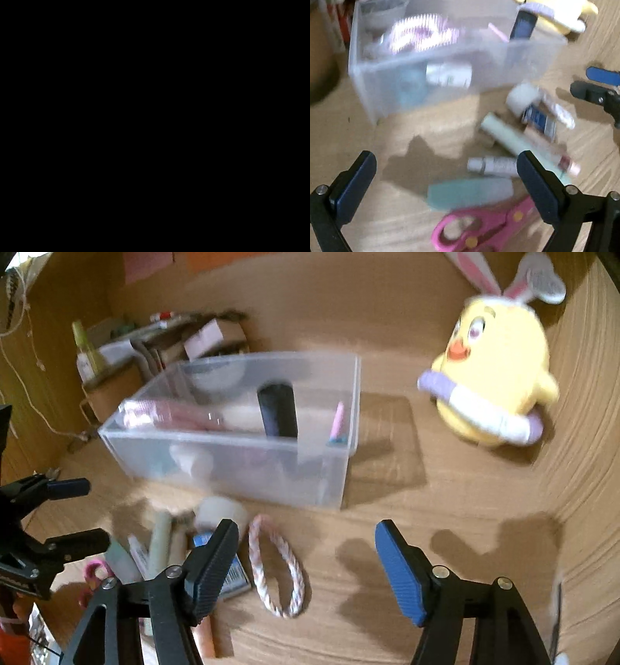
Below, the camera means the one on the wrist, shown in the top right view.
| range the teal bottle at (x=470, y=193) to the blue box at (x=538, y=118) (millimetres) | 110 |
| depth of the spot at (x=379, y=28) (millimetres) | 218 |
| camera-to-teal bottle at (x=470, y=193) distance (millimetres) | 139 |
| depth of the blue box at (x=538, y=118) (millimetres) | 187 |
